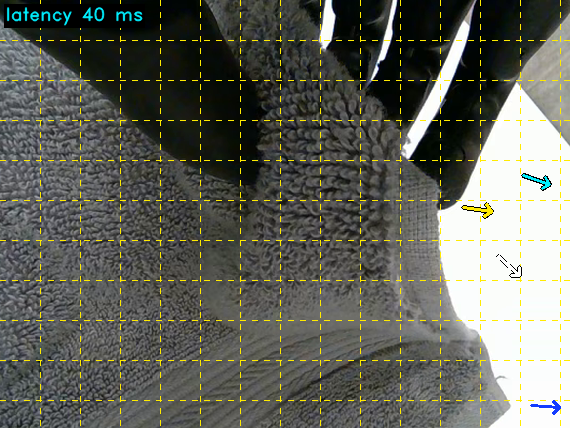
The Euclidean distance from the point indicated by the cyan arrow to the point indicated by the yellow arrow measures 130 mm.
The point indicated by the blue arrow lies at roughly 352 mm from the camera.
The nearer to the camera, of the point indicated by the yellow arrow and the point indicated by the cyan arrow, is the point indicated by the yellow arrow.
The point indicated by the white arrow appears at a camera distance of 406 mm.
